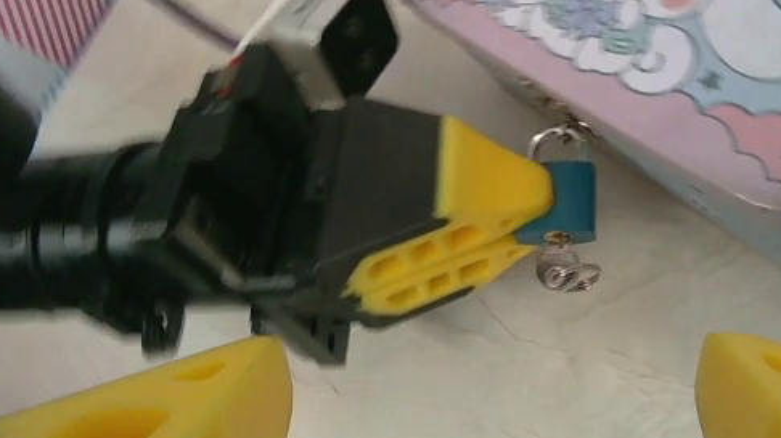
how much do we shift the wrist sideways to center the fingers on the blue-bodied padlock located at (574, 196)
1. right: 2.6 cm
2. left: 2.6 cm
1
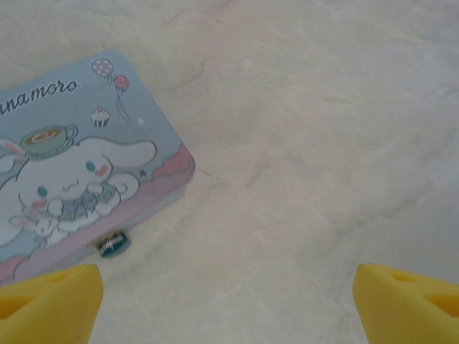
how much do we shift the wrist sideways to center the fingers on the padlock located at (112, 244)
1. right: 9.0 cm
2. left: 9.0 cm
2
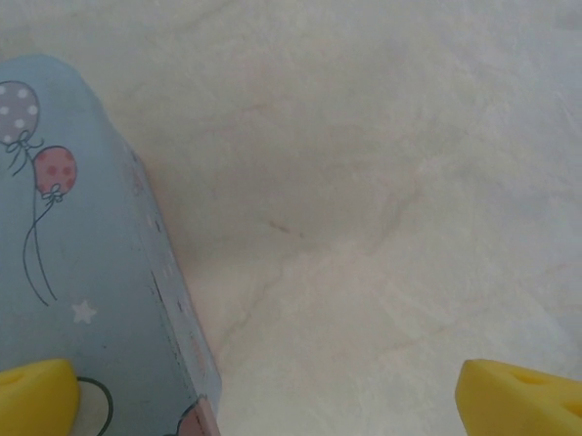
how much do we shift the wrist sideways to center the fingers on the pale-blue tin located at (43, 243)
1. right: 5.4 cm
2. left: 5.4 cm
2
